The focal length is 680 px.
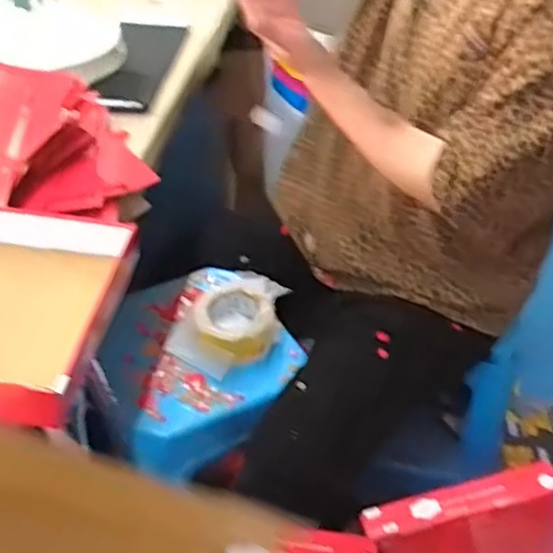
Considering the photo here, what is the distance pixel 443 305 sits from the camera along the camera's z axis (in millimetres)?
961

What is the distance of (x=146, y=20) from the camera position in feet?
3.96

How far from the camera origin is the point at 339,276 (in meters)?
1.05

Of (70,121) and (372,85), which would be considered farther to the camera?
(372,85)

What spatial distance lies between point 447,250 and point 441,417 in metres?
0.67

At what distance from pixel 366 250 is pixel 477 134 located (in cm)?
29.6

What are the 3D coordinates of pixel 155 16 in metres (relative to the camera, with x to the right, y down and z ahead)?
(-0.215, -0.450, 1.210)

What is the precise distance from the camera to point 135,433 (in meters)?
0.91

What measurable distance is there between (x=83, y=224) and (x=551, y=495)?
0.64m

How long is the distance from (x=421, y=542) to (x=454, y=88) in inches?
21.19

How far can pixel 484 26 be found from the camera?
791 millimetres

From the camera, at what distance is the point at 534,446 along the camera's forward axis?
155.3cm

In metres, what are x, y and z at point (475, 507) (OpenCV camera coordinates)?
(0.237, 0.280, 0.807)

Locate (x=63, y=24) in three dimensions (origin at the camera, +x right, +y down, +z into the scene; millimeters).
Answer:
(-353, -410, 1130)

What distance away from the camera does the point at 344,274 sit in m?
1.04

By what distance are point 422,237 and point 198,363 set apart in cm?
36.8

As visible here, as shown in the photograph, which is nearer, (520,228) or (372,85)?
(520,228)

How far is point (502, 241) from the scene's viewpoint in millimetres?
884

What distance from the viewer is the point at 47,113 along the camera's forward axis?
2.646 feet

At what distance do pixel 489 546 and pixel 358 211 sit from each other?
0.52 metres
